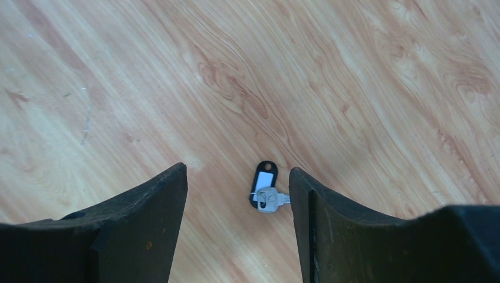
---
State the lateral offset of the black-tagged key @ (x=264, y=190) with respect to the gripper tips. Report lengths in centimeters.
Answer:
right: 2.2 centimetres
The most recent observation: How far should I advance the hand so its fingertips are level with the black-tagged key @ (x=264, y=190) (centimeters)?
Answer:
approximately 3.8 centimetres
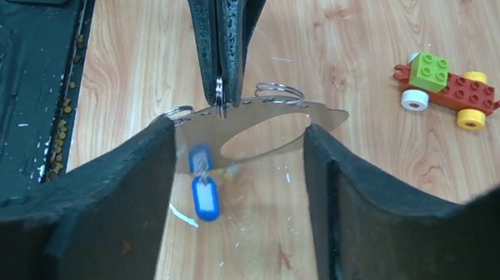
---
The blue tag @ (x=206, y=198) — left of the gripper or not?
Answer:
yes
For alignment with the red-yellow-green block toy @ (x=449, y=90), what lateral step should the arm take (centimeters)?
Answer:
right: 21.1 centimetres
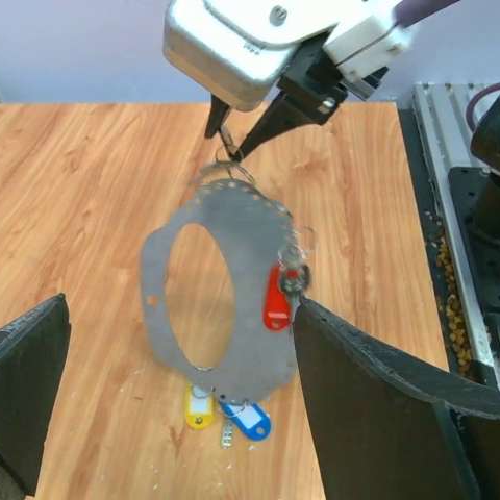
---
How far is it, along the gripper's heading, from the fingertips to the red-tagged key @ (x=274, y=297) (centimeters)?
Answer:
approximately 9.3 centimetres
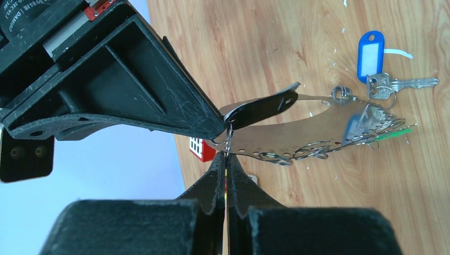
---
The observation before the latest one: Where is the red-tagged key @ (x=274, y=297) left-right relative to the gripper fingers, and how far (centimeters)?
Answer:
right: 6.2 centimetres
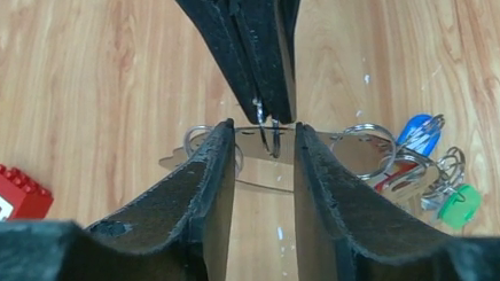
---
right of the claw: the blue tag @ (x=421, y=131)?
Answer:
yes
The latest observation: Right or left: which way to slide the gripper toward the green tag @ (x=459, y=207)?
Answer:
right
